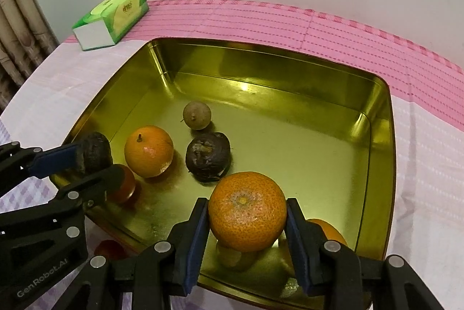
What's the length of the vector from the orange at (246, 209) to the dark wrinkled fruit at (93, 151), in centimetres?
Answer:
10.8 centimetres
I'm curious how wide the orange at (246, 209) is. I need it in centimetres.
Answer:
I'd put it at 3.7 centimetres.
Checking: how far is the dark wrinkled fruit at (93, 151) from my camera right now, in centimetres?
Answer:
Depth: 12.5 centimetres.
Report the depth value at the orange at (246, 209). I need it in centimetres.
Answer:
The depth is 10.0 centimetres.
